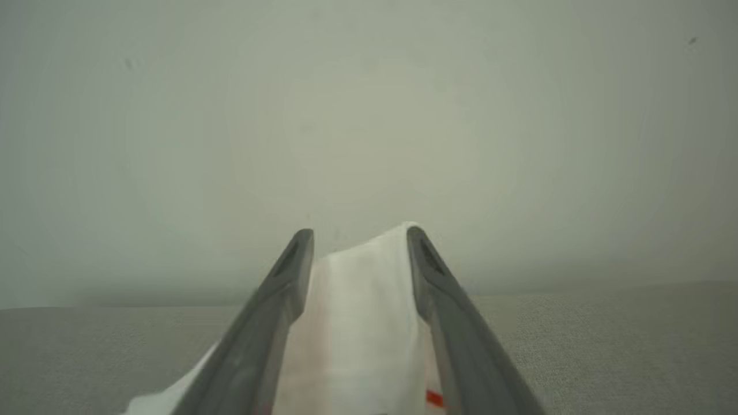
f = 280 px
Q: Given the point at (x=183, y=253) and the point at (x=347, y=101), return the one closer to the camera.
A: The point at (x=347, y=101), by the look of it.
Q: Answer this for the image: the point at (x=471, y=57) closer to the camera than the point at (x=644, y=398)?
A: No
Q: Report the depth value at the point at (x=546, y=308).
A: Looks like 0.26 meters.
